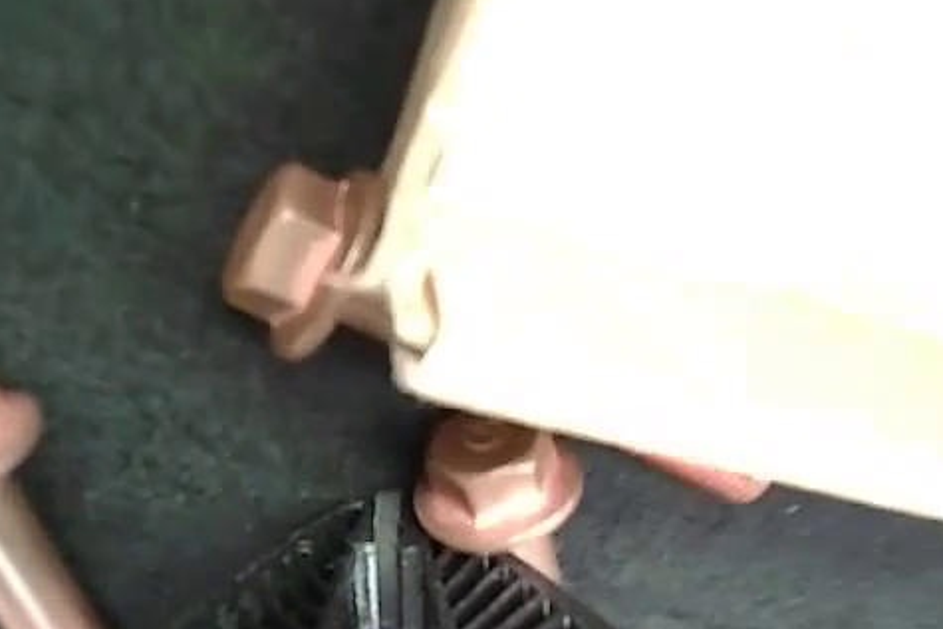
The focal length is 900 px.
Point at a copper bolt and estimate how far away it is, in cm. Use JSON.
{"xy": [499, 489], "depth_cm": 11.0}
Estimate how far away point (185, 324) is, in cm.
11.6
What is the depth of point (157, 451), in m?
0.123
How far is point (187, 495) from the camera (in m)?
0.126
